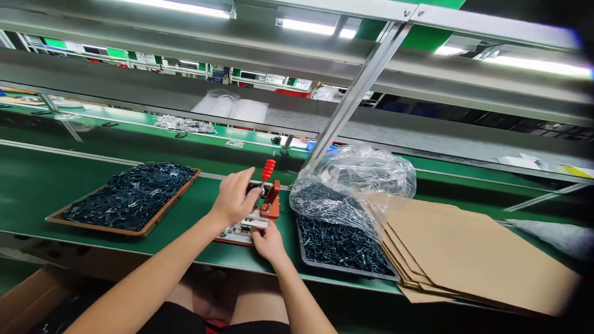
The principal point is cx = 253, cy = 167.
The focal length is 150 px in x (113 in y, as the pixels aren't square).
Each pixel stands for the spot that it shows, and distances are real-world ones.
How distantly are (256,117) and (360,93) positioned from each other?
0.326 m

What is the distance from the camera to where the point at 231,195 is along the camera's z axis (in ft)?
0.959

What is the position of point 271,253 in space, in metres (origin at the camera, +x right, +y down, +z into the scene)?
(0.044, 0.285, 0.361)

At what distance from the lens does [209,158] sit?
1.303 m

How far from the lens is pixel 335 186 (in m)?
0.571

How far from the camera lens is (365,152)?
1.434ft

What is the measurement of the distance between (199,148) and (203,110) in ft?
2.080

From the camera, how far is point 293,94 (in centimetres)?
79.9

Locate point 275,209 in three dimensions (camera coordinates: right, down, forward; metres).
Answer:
(0.061, 0.156, 0.408)

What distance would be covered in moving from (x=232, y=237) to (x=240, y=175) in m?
0.285

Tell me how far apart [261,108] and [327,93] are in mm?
581

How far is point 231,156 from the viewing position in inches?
51.19

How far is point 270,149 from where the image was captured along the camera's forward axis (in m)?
1.462

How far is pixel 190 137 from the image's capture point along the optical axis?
3.760ft

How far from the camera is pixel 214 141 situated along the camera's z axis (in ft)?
3.844

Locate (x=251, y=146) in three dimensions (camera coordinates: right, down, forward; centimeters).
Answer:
(-1.5, -24.7, 128.8)
